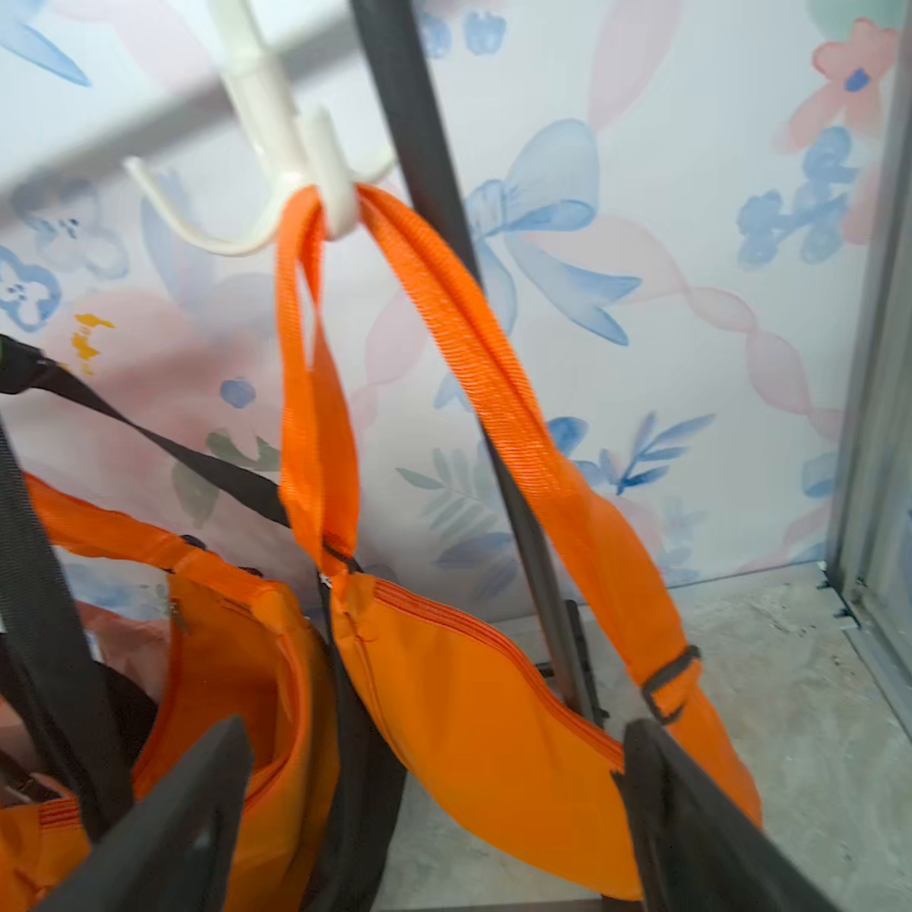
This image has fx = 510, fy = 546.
How far away does the white hook at (300, 156) sit from the point where this was shot?
The camera is 5.6 inches from the white hook at (300, 156).
To have my jaws aim straight at the white hook at (300, 156), which way in my camera view: up or down?
Up, in its own frame.
L/R offset to the white hook at (300, 156) from the tips?
Just about 1.6 inches to the left.
